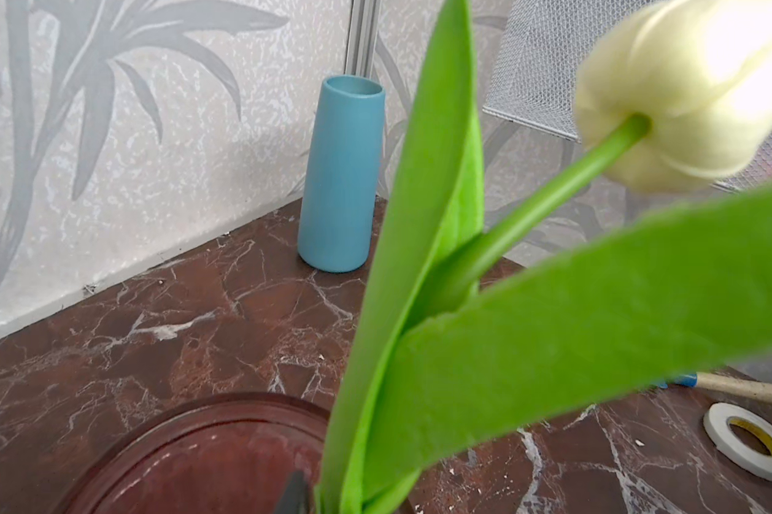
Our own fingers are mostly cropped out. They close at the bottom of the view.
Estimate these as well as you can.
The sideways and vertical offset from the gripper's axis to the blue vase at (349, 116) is 0.9 in right and 0.7 in up.
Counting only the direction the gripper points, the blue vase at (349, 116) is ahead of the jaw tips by 15.4 in.
